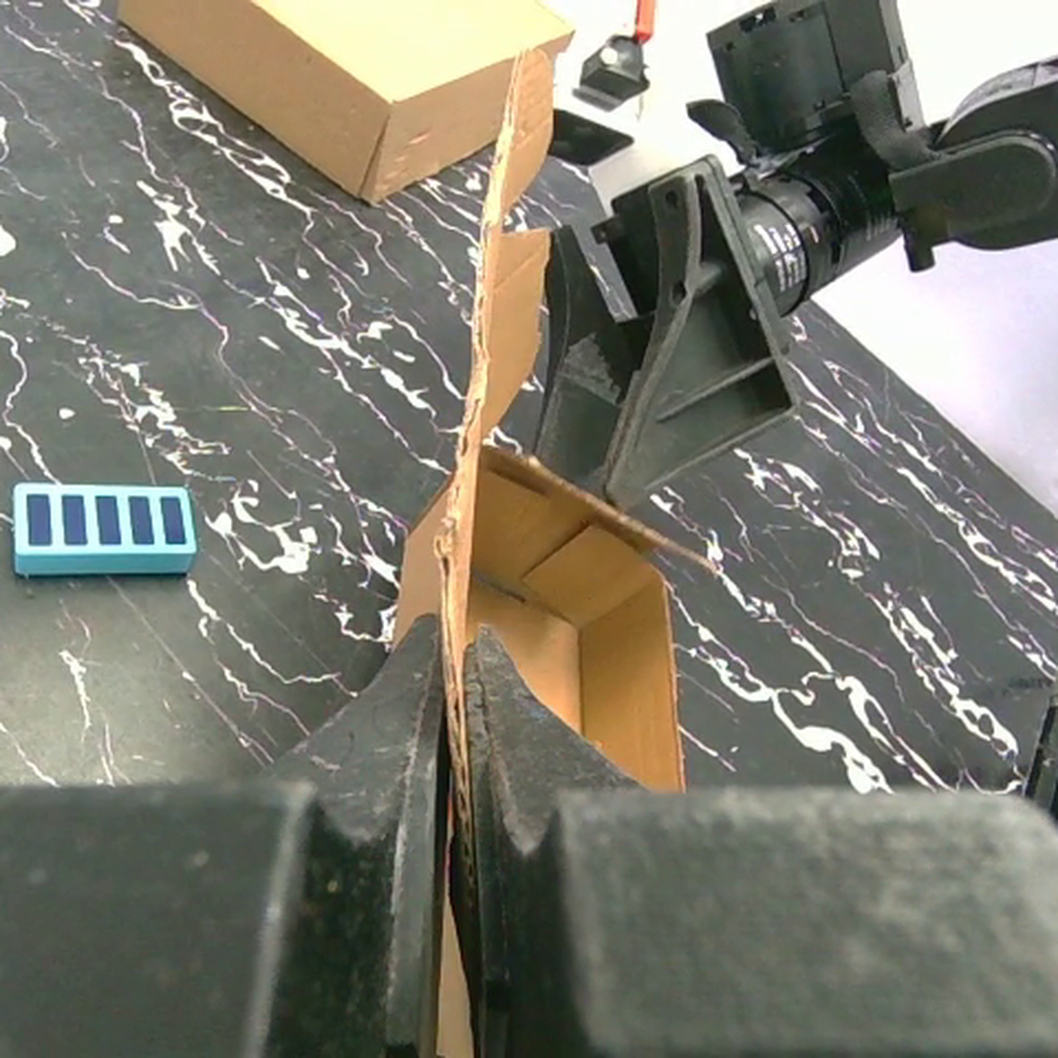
**Question:** How wide must the gripper open to fit around the small blue ribbed block?
**Answer:** About 1.3 inches.

**Question:** Roughly how long would you say the small blue ribbed block is?
**Answer:** About 2.2 inches.

**Question:** Tell which is farther away: the small blue ribbed block or the box @ (x=382, y=89).
**Answer:** The box.

